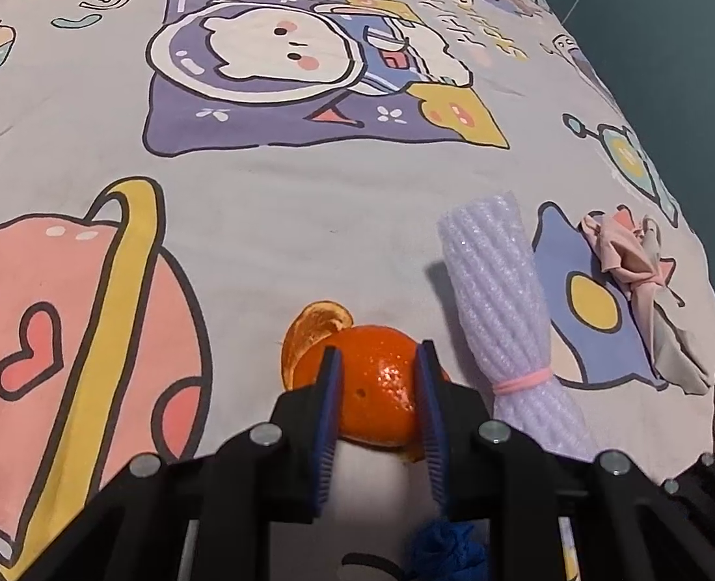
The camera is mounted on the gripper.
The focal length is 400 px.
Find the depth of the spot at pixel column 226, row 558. 4.9 cm
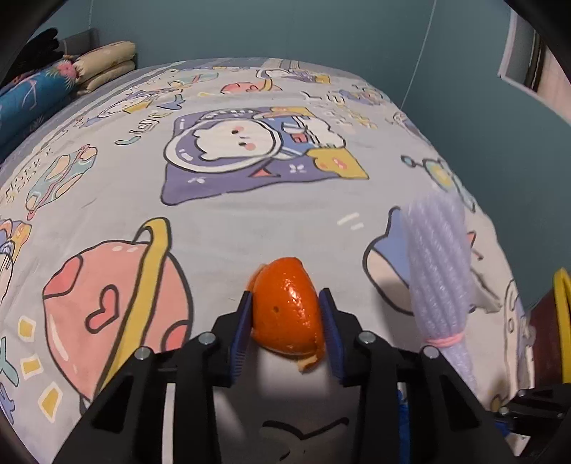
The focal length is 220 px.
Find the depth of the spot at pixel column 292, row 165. 24.7 cm
